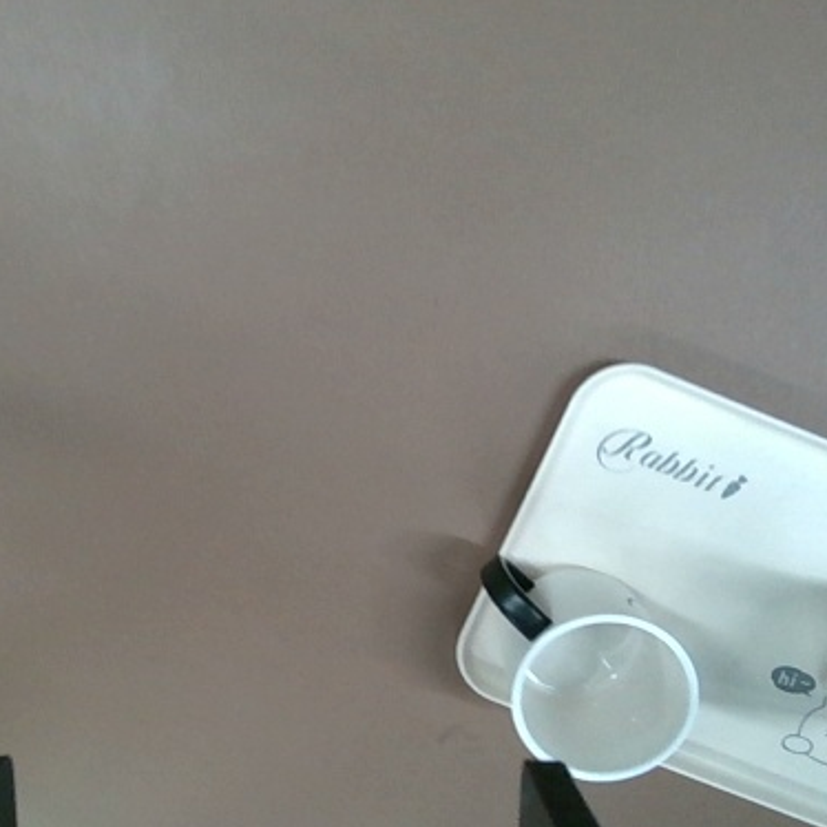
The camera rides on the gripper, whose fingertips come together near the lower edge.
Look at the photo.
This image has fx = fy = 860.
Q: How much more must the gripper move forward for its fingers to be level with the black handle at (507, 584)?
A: ~0.292 meters.
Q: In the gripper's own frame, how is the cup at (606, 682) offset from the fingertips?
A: 0.188 meters right, 0.094 meters down, 0.362 meters forward.
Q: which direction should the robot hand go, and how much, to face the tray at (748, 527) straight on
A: 0.262 meters right, 0.006 meters up.
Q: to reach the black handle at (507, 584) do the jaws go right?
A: Yes.
